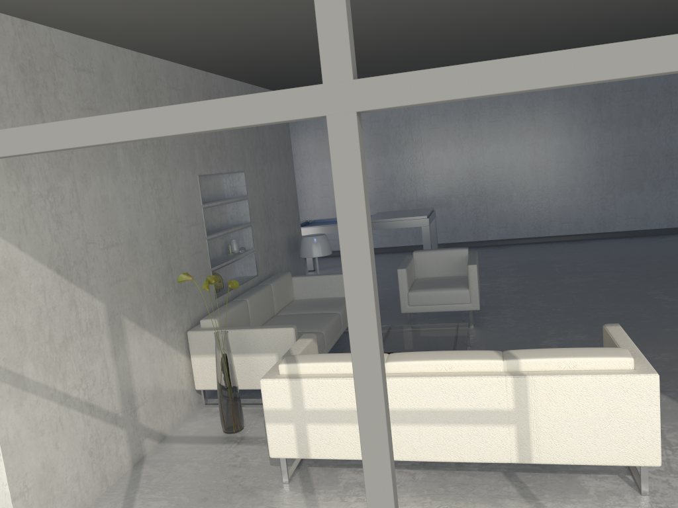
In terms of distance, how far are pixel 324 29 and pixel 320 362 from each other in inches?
90.2

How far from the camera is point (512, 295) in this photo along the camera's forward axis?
658cm

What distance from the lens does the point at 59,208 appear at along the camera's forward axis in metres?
3.04

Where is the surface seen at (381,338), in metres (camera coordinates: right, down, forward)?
(0.07, 0.14, 1.00)

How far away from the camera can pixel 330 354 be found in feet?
10.2

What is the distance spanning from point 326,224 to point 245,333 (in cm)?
479

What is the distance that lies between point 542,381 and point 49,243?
2.48 meters

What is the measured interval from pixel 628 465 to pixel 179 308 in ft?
9.53

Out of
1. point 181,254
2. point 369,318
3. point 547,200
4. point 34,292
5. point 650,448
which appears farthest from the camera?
point 547,200

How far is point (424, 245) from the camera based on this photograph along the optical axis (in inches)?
309

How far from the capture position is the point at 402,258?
32.1ft

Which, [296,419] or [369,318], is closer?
[369,318]

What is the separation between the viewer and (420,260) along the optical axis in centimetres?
617

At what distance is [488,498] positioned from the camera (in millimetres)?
2800

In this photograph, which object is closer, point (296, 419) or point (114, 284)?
point (296, 419)

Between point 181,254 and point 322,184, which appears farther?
point 322,184

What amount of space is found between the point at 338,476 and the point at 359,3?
2.57 meters

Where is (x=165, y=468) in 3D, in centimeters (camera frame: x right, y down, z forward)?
(-101, 125, 342)

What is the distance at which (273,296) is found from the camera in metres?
5.29

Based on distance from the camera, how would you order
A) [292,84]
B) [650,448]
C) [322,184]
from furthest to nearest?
[322,184] > [292,84] > [650,448]

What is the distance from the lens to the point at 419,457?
2.90 metres

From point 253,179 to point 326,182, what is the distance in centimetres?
492

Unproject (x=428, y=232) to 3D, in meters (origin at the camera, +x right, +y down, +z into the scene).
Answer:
(1.19, -0.29, 7.82)
